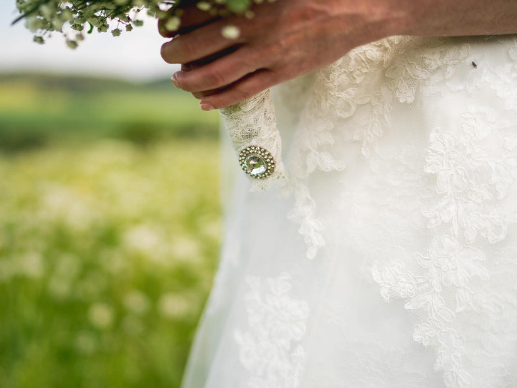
**Question:** depth from camera for the ribbon wrap
Give it in millimetres.
**Answer:** About 425 millimetres from the camera.

**Question:** How far does the camera sit from the spot at [500, 117], in millimetres?
**Answer:** Maybe 399 millimetres.

**Question:** Say how far the ribbon wrap at pixel [257, 134] is from the spot at [494, 25]. Give it in millimetres.
**Answer:** roughly 182 millimetres

**Question:** Along the viewing direction, how far away is the spot at [228, 51], in millimetres?
**Answer:** 381 millimetres.

**Question:** distance camera the spot at [239, 114]
Give it in millimetres.
**Answer:** Around 418 millimetres.

**Question:** distance camera the spot at [494, 25]
Give it in millimetres.
**Answer:** The spot at [494, 25] sits about 384 millimetres away.

